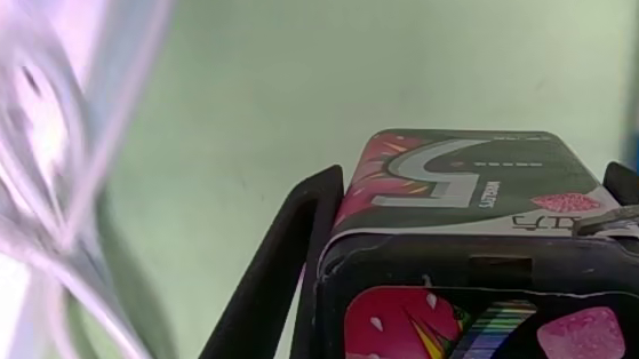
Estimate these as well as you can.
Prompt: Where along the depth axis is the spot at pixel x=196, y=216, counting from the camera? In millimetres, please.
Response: 291 mm, roughly.

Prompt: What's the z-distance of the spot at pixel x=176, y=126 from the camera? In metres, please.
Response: Depth: 0.290 m.

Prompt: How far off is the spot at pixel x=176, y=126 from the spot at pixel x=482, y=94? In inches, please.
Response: About 4.5 in, straight-line.

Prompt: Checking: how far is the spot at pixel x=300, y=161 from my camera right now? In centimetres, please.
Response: Roughly 27.6 cm.

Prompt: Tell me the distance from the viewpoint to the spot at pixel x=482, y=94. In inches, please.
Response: Around 10.1 in.

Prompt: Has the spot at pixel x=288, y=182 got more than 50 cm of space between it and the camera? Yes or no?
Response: No

